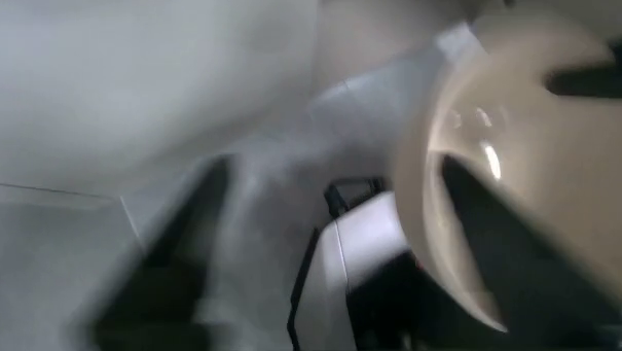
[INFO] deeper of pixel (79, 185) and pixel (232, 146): pixel (232, 146)
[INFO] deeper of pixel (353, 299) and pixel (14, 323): pixel (353, 299)
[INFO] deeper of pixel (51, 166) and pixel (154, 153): pixel (154, 153)
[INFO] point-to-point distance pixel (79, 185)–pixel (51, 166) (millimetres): 93
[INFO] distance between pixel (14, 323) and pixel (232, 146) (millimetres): 445
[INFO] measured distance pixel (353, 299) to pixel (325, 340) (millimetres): 66
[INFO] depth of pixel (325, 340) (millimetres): 447
